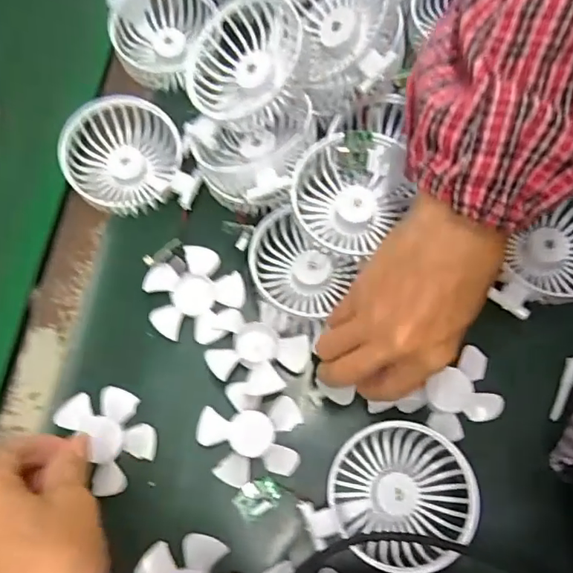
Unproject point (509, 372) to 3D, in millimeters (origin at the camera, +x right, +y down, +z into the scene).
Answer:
(163, 65, 382)

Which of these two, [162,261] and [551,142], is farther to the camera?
[162,261]

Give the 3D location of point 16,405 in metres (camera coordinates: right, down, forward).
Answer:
(-0.198, 0.088, 0.361)

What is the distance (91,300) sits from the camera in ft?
1.267

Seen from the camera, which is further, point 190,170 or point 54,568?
point 190,170

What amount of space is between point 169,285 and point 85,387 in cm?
9.6

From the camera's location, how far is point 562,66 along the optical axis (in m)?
0.259

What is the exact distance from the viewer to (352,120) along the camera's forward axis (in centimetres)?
42.2

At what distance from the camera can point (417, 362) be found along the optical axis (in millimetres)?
283

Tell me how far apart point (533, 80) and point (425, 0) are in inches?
9.77

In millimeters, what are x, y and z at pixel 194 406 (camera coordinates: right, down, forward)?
(-67, 87, 360)

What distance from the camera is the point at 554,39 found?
251mm

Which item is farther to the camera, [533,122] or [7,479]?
[533,122]

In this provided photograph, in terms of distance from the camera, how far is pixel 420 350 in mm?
280

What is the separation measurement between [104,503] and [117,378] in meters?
0.087

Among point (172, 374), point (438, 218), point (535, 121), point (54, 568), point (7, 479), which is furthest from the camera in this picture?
point (172, 374)

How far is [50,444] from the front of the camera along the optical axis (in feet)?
0.889

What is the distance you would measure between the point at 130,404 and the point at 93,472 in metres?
0.052

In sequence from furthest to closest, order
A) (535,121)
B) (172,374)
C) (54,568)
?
(172,374) > (535,121) > (54,568)

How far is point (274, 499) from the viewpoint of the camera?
333mm

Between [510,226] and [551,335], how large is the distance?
0.150 m

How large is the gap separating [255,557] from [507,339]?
0.238 m

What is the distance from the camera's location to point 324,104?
1.322 ft
